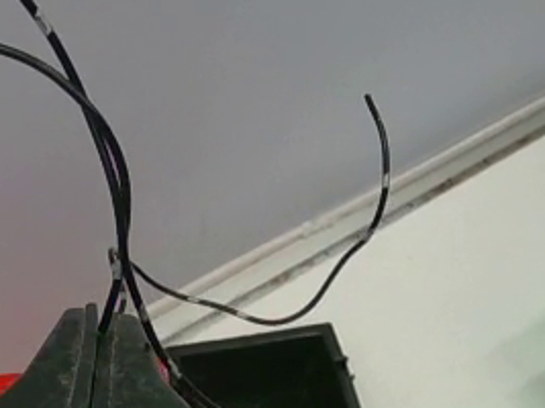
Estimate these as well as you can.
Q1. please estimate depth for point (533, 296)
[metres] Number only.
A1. 0.696

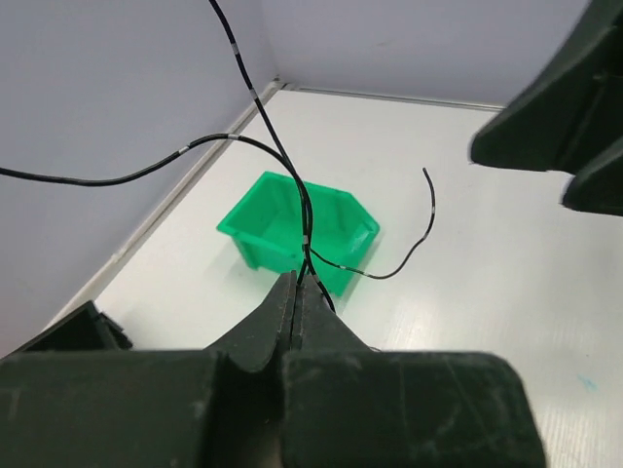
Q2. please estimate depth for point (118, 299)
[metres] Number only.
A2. 0.558

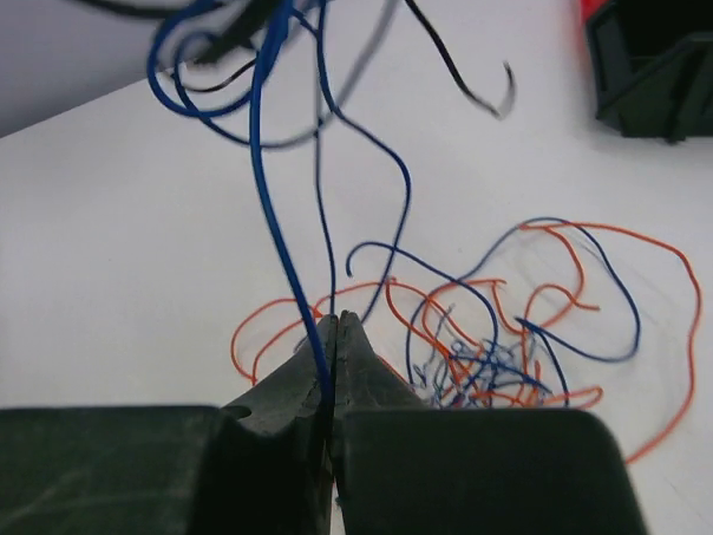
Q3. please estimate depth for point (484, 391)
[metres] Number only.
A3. 0.236

